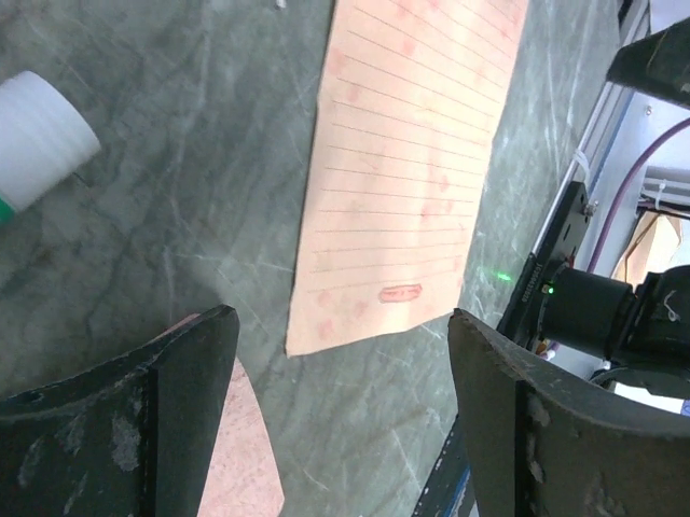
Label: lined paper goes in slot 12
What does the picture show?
A gripper's dark fingers are over a marbled surface holding a pinkish lined sheet of paper, with black equipment and cables at the right.
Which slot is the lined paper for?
The lined paper goes in slot 12.
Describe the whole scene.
A sheet of pinkish lined paper lies on a grey-green marbled surface, between the dark fingers of a gripper. Another pink piece is partly hidden behind the left finger, and a white cylindrical object with a bit of green is at the left edge. Black equipment with a small green light and some cables is on the right.
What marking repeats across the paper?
Thin parallel ruled lines
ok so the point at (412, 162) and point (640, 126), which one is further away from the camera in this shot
point (640, 126)
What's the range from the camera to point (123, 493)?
3 inches
